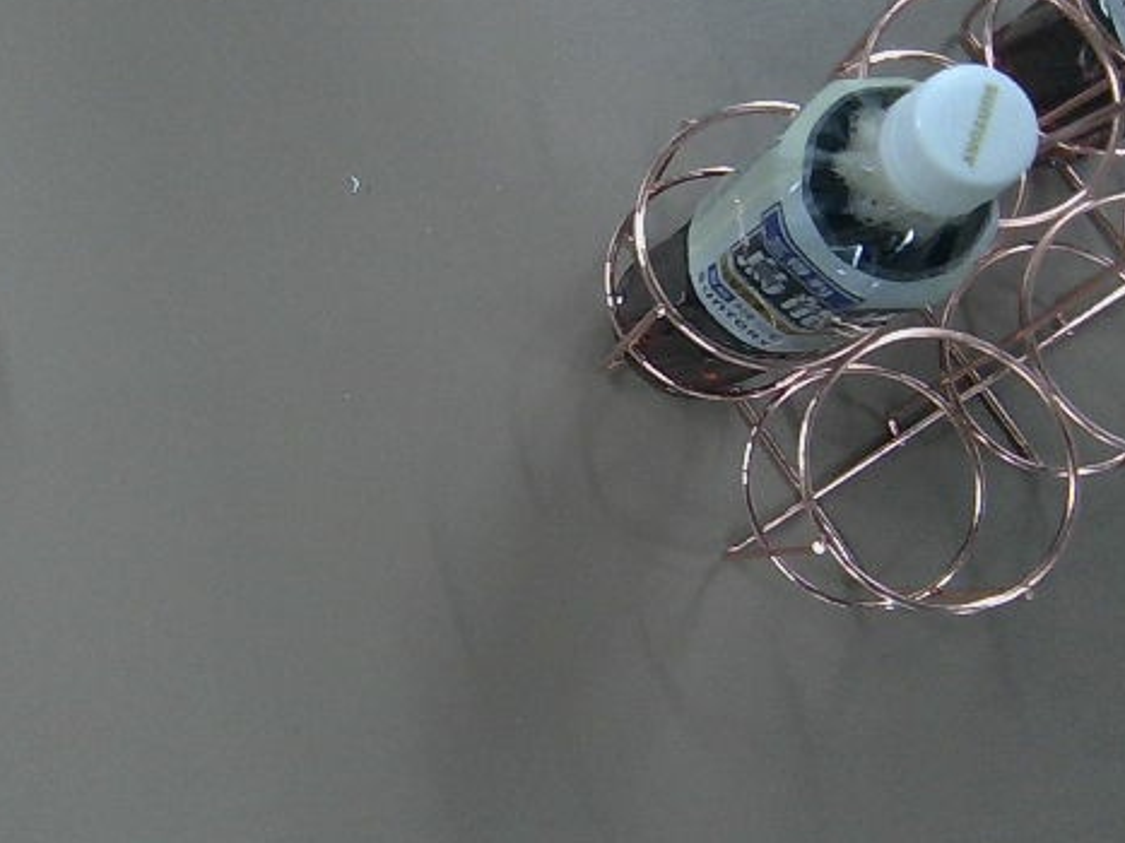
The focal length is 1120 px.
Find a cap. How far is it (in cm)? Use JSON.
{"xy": [959, 136], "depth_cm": 25.0}
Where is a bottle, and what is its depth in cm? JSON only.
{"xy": [863, 215], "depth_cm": 27.8}
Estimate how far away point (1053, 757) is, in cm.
44.2
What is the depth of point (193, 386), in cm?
45.3
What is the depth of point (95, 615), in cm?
43.7
